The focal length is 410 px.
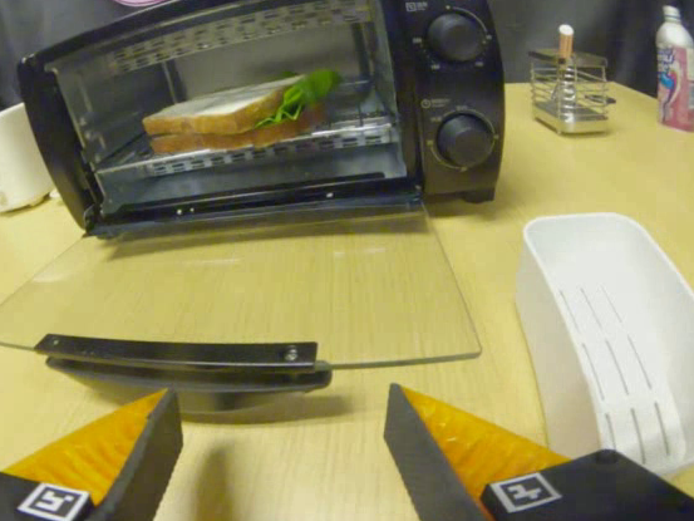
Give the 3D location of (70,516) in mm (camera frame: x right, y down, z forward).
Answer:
(-51, 61, 52)

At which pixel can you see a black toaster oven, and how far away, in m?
(451, 84), 0.228 m

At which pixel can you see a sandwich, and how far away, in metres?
[237, 112], 0.235 metres

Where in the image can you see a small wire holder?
[570, 91]

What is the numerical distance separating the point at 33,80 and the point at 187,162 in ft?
0.489

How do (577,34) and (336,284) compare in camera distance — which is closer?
(336,284)

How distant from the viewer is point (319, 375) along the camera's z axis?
149mm

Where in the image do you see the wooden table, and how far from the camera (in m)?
(275, 511), 0.133 m

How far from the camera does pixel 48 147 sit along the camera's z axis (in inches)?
9.64

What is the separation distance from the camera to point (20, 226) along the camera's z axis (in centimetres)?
43.0

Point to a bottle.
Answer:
(677, 69)

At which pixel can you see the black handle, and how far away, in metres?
(181, 354), 0.147 metres

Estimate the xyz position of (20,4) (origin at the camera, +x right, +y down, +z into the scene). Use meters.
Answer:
(-0.695, -0.655, 0.507)

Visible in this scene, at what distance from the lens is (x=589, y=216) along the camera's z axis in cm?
19.4

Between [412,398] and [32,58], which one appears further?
[32,58]

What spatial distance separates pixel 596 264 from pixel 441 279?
9.6cm

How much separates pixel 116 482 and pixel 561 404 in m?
0.152

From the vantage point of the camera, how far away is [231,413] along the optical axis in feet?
0.588

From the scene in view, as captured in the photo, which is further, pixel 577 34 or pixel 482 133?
pixel 577 34

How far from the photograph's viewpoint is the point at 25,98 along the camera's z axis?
0.715 ft

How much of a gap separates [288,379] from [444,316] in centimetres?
10.0

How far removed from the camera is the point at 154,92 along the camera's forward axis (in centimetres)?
36.2

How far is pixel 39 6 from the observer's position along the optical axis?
52.6cm
